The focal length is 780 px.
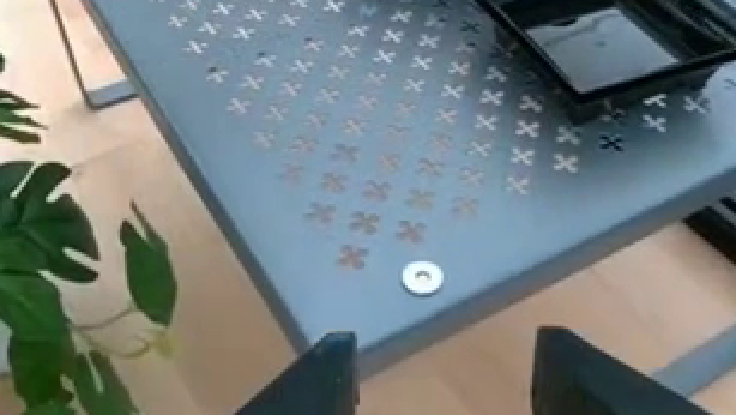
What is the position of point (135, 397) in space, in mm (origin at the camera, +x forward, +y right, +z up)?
(325, -99, -80)

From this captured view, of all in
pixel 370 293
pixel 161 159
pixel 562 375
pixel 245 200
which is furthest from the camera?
pixel 161 159

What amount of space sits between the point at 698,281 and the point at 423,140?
225mm

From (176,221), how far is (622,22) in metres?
0.248

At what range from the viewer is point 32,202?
0.295 metres

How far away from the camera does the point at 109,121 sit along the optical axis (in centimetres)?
44.7

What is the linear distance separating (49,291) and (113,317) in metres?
0.089

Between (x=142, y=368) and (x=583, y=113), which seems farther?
(x=142, y=368)

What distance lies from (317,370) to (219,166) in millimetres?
121

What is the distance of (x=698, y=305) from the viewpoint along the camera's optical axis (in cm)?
36.2

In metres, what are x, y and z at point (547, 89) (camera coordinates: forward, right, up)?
(0.224, 0.052, 0.034)

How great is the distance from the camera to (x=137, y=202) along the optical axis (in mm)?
404

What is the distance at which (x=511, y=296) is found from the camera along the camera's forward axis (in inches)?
7.16

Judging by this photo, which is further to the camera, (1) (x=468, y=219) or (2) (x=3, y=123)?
(2) (x=3, y=123)

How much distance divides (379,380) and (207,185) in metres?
0.165

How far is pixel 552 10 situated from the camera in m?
0.235

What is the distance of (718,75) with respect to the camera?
230 mm

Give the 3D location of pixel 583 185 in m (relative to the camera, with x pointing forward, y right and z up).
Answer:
(0.198, 0.055, 0.005)

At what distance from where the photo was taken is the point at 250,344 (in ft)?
1.134

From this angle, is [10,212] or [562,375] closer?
[562,375]

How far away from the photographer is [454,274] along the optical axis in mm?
178

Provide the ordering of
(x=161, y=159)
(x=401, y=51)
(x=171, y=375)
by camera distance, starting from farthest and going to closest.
(x=161, y=159), (x=171, y=375), (x=401, y=51)

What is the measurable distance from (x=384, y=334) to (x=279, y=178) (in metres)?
0.054
